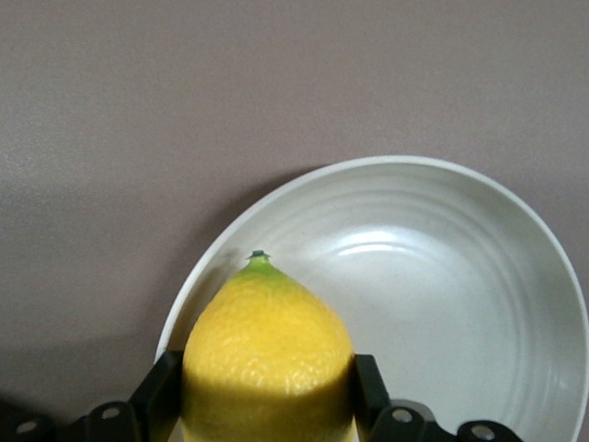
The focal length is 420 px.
The extra depth of the spot at pixel (558, 218) over the yellow lemon @ (266, 340) is 8 cm.
The image puts the spot at pixel (315, 263) at a depth of 18 cm.
Between the yellow lemon @ (266, 340) and the spot at pixel (401, 21), the distance is 15 cm.
From the spot at pixel (100, 66) to the spot at pixel (185, 132) it is 4 cm.
Relative to the camera, the spot at pixel (465, 283) sits at a depth of 20 cm.
From where the picture was taken, the spot at pixel (573, 195) is about 21 cm away.
In camera coordinates, the spot at pixel (185, 132) has a depth of 17 cm.
